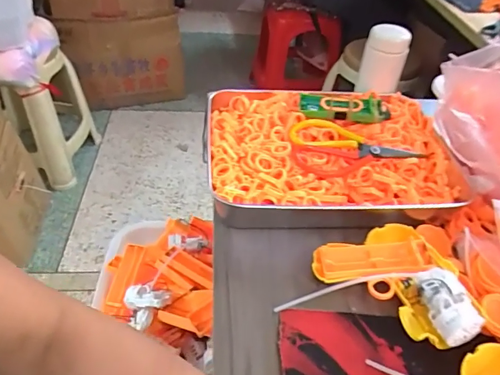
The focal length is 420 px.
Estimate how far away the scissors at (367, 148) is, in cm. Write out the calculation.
Opposite edges: (306, 119), (419, 158)
Physical size across the line of sight ≈ 15.2 cm
Size in the image = √((419 - 306)² + (158 - 119)²) = 120 px
Distance = focal length · physical size / size in the image = 420 · 15.2 / 120 = 53.2 cm
